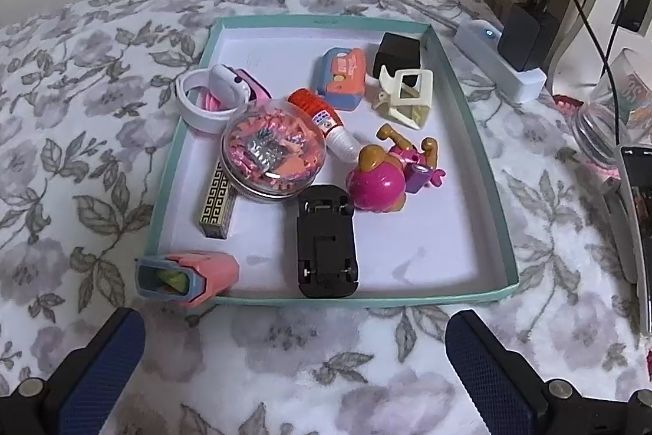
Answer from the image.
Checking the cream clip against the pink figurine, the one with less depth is the pink figurine.
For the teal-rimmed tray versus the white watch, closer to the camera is the teal-rimmed tray.
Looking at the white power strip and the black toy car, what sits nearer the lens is the black toy car.
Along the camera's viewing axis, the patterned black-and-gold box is 23 centimeters out.
